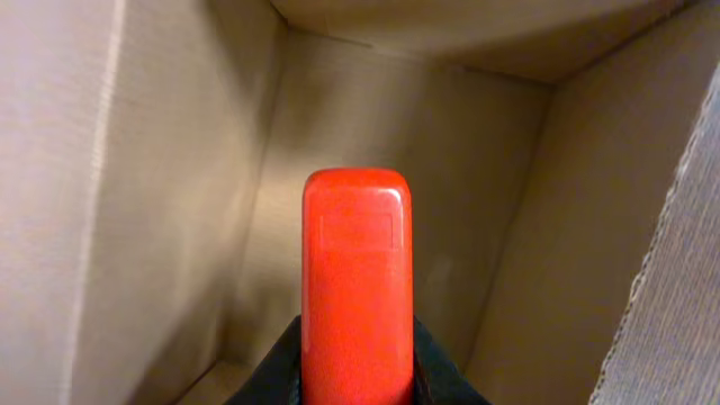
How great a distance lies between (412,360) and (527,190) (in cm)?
13.1

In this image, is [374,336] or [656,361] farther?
[656,361]

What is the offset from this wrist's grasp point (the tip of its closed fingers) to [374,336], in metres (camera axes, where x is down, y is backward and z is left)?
(-0.010, 0.029, -0.003)

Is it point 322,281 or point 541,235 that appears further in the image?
point 541,235

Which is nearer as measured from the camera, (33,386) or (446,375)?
(446,375)

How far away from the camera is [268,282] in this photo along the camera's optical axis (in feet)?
0.659

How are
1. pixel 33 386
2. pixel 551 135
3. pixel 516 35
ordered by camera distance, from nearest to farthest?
pixel 33 386, pixel 516 35, pixel 551 135

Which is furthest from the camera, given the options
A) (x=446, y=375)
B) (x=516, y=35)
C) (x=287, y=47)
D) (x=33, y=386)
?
(x=287, y=47)

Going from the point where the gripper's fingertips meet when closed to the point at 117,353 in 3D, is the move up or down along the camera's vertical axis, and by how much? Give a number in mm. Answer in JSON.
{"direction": "down", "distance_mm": 18}

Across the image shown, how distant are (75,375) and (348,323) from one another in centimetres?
10.0

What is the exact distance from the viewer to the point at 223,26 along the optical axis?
13.1 cm

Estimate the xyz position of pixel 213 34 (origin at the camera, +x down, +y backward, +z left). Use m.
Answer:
(-0.060, -0.128, 0.052)

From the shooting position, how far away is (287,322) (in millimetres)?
202

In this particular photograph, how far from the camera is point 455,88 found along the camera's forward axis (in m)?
0.175

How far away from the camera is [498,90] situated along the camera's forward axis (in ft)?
0.563

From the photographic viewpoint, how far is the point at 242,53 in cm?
14.8

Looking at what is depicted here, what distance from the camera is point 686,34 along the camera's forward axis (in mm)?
92

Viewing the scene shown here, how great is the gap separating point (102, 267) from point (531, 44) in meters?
0.165

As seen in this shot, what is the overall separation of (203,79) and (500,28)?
0.108m

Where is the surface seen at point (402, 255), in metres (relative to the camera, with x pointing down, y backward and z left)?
(0.010, -0.067, -0.008)

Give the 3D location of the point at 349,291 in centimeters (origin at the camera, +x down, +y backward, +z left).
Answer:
(1.6, -6.6, 0.2)

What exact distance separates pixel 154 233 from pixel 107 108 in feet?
0.154

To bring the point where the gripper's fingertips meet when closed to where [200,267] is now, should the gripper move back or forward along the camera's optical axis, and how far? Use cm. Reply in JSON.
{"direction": "forward", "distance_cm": 6.6}

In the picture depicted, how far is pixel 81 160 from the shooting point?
0.098 metres

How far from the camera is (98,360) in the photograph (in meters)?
0.117

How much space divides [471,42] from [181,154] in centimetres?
12.1

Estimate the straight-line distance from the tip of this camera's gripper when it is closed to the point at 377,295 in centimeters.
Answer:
3.4
